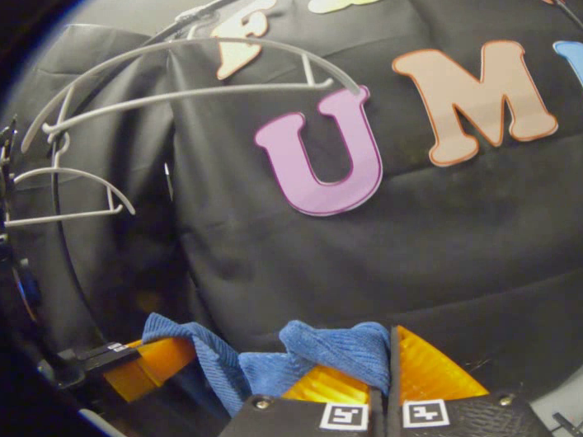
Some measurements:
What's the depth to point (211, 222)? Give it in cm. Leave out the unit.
73.0
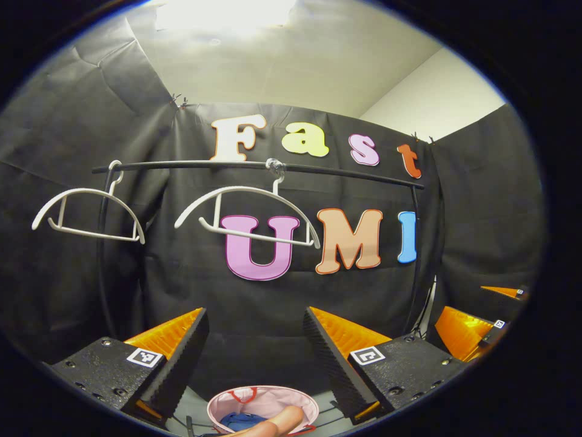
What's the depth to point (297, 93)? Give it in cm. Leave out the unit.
171.6
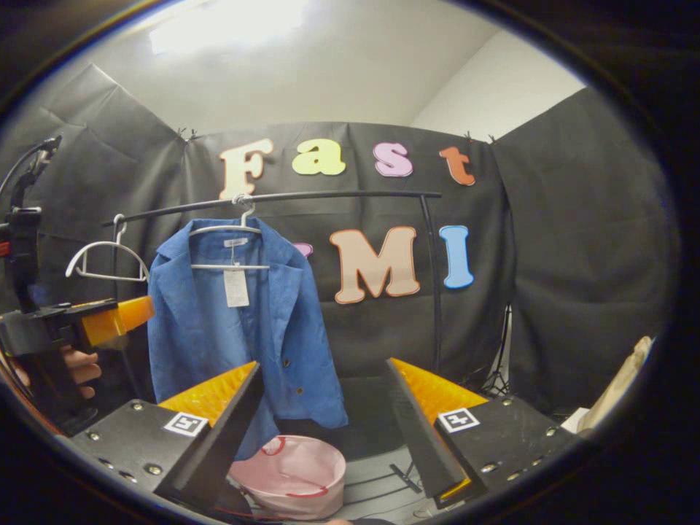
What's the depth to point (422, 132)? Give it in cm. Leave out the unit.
112.6
